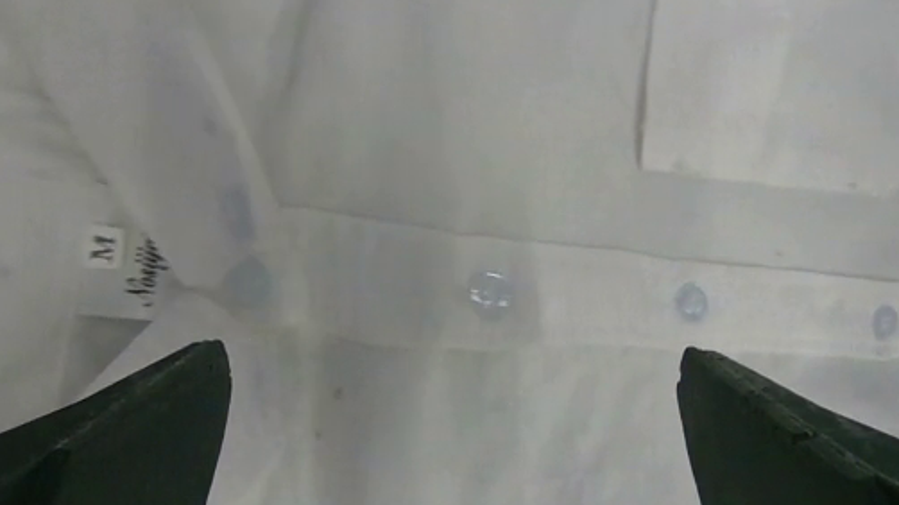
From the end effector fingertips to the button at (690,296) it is 12.5 cm.
